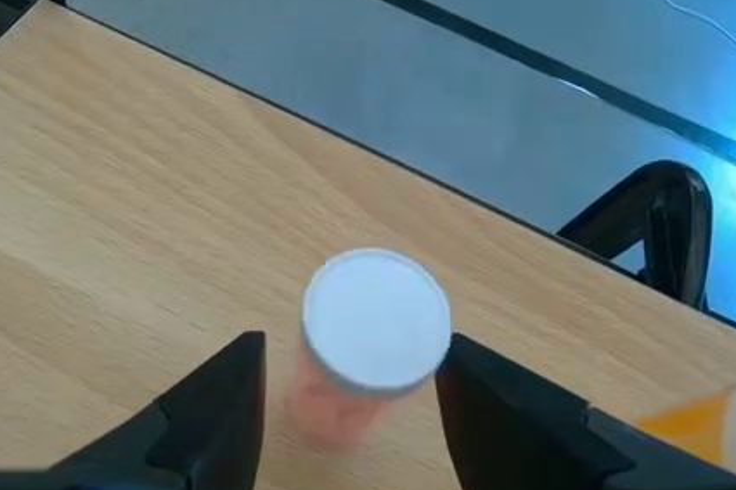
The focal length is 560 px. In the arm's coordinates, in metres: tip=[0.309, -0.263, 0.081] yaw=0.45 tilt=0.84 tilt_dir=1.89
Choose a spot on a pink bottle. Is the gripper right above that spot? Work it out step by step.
Pink bottle: pixel (362, 345)
Going straight down, the gripper lands at: (352, 365)
Offset right in the image ≈ -0.002 m
Offset up in the image ≈ -0.002 m
Image right, in the arm's axes = (cos(yaw), sin(yaw)) = (cos(0.45), sin(0.45)) = (0.900, 0.435)
Image up, in the arm's axes = (-sin(yaw), cos(yaw)) = (-0.435, 0.900)
Move = offset right * image right + offset up * image up = -0.002 * (0.900, 0.435) + (-0.002) * (-0.435, 0.900) = (-0.001, -0.003) m
New position = tip + move = (0.309, -0.263) + (-0.001, -0.003) = (0.308, -0.266) m
Distance to move = sqrt((-0.001)^2 + (-0.003)^2) = 0.003 m
Lined up (within 0.02 m)? 0.003 < 0.02, so yes
